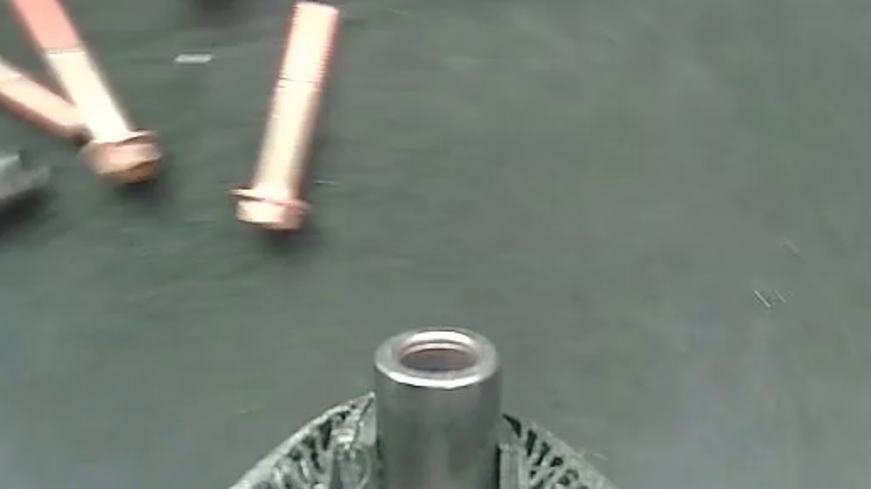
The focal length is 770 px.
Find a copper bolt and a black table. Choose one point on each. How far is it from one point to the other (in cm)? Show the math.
Copper bolt: pixel (288, 112), depth ≈ 26.7 cm
Black table: pixel (726, 219), depth ≈ 25.6 cm
Difference in the image plane ≈ 15.3 cm
Depth difference = 26.7 - 25.6 = 1.1 cm
Distance = √(difference in the image plane² + depth difference²) = √(15.3² + 1.1²) = 15.3 cm
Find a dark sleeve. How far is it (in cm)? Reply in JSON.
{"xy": [438, 486], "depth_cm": 11.8}
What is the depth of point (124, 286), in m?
0.279
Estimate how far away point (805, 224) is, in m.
0.253
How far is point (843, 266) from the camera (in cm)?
25.1
